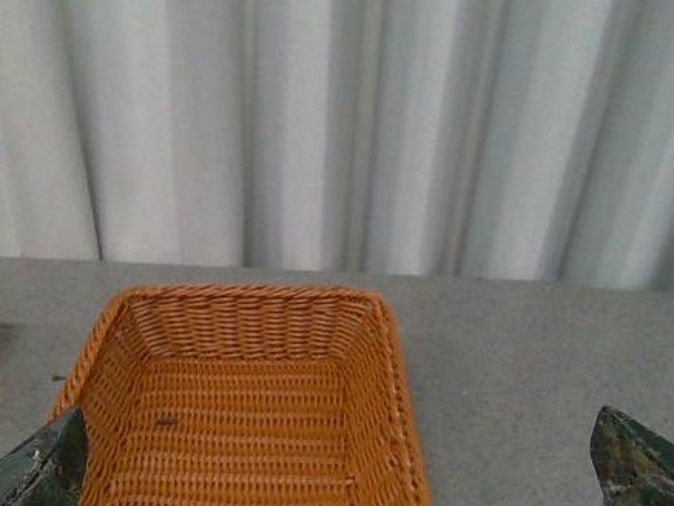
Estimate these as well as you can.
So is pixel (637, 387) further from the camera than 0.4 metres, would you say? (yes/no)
yes

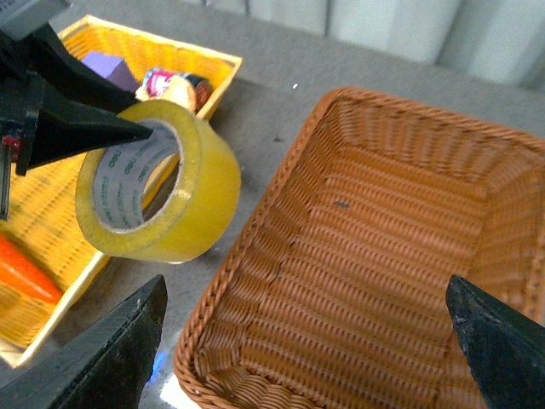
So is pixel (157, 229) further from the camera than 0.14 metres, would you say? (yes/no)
yes

